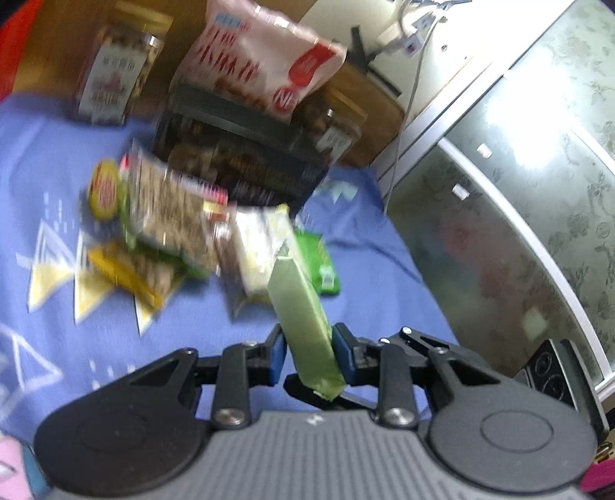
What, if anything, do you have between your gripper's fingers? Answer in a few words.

A pale green packet

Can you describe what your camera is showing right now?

A black gripper is holding a pale green packet above a blue patterned cloth, with more packets, jars, a dark box and a large pink bag lying beyond it.

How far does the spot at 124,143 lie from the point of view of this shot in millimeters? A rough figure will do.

266

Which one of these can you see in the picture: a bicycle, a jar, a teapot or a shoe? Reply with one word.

Jar

